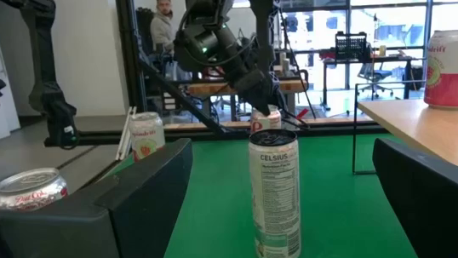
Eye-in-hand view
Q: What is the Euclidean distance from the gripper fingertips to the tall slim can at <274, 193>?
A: 0.182 m.
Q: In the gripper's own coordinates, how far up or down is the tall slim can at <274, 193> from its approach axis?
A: 0.123 m down.
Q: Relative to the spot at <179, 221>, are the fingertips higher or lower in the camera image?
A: Higher.
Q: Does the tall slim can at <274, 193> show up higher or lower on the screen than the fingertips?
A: Lower.
